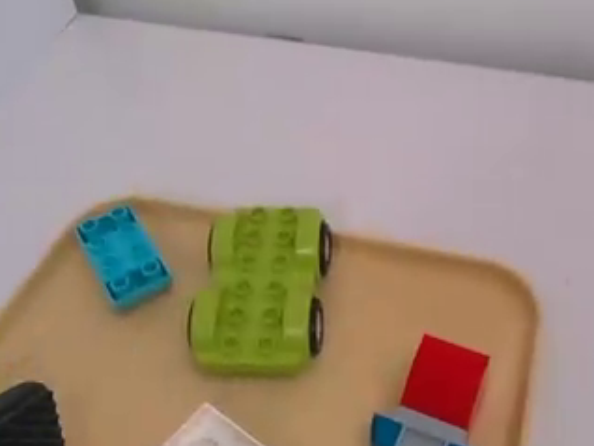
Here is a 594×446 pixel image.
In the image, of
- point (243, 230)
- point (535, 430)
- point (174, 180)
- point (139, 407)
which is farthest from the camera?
point (174, 180)

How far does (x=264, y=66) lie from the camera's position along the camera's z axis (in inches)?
21.84

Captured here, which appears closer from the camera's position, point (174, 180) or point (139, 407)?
point (139, 407)

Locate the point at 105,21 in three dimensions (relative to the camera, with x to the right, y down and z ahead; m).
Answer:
(-0.158, -0.169, 0.624)

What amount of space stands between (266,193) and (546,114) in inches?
7.78

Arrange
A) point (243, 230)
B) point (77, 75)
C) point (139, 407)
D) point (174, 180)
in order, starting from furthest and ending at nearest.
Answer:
point (77, 75), point (174, 180), point (243, 230), point (139, 407)

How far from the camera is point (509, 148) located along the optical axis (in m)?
0.461

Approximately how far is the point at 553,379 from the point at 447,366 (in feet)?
0.202

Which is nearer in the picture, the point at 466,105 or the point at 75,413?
the point at 75,413

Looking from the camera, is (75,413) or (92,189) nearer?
(75,413)

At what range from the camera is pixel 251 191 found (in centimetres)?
46.3

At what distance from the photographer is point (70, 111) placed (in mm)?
541

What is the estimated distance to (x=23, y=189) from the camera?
48.8 cm

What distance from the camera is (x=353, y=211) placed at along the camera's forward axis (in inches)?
17.28

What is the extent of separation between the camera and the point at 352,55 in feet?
1.817

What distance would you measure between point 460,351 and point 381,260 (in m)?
0.091

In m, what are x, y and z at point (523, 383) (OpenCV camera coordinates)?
(0.109, 0.077, 0.345)

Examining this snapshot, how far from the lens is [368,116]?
1.638 ft

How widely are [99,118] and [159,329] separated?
0.199 meters

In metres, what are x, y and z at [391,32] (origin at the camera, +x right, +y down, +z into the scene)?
(0.074, -0.150, 0.563)

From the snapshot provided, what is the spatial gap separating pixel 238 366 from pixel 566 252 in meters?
0.189

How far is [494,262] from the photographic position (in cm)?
38.3

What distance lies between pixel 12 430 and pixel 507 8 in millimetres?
493
